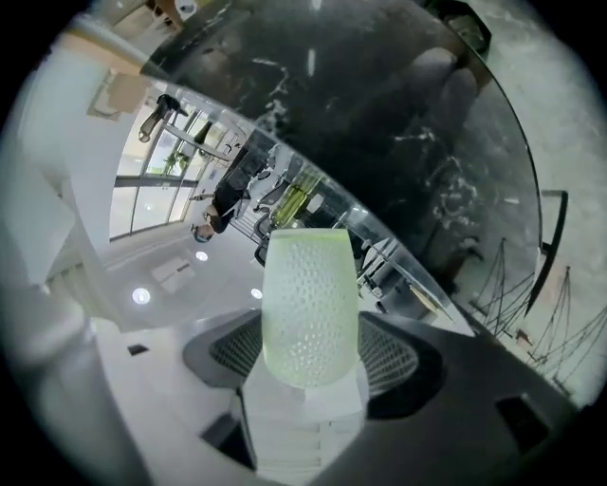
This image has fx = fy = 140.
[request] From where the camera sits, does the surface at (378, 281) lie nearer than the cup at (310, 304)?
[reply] no
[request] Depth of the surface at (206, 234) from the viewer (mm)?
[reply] 1515 mm
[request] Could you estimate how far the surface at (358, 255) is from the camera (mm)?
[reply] 1417 mm
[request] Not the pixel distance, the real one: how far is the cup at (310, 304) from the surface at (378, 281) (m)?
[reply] 2.006 m
